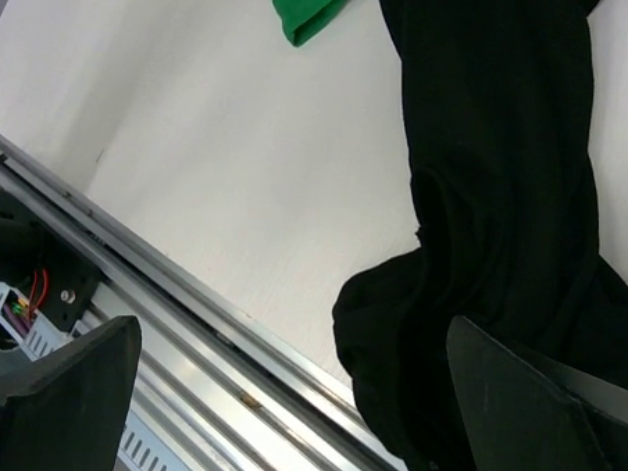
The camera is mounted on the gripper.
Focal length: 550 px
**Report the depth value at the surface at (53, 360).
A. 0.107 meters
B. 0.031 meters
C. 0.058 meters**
A

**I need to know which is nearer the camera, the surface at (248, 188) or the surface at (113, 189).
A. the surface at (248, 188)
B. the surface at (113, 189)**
A

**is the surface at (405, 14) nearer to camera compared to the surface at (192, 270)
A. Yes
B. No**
A

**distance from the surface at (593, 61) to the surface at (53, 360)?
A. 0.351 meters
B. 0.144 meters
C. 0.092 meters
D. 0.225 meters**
A

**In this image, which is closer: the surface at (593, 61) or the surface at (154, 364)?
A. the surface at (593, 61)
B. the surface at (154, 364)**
A

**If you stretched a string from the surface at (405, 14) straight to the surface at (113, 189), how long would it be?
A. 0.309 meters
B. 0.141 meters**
A

